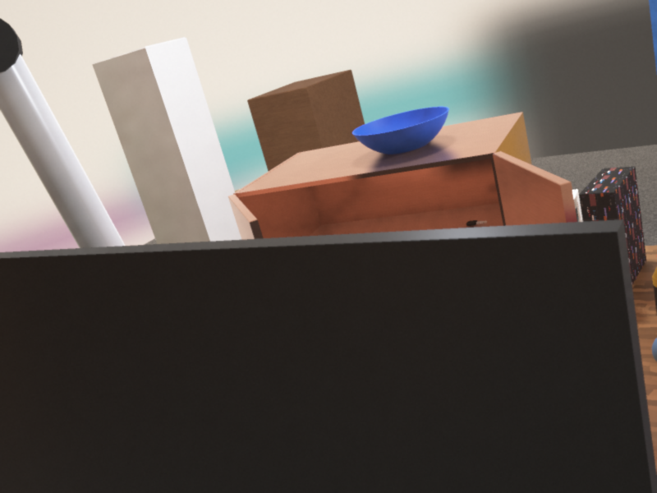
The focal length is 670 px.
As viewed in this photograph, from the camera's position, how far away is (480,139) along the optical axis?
3.881ft

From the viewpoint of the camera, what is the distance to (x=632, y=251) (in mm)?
1319

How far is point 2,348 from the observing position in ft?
2.98

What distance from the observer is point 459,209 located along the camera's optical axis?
4.680 feet

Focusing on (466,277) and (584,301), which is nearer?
(584,301)

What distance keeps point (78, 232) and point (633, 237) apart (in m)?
1.05

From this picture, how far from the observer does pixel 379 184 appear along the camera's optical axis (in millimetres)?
1491

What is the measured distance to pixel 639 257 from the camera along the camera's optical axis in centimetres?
135.5

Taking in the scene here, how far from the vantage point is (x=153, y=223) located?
251.1 centimetres

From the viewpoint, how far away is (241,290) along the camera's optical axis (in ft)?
1.99

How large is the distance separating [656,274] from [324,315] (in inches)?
30.97

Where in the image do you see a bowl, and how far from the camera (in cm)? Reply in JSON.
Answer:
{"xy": [404, 135], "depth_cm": 119.3}

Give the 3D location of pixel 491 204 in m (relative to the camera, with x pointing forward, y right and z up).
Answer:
(1.406, 0.341, 0.088)

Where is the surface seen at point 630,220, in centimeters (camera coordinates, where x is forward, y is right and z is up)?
(130.6, 58.6, 5.0)

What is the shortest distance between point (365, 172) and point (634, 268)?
0.58m

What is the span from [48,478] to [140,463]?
0.847ft

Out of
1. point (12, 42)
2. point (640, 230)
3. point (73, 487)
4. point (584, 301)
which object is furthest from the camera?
point (640, 230)

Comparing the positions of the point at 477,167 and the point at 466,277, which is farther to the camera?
the point at 477,167
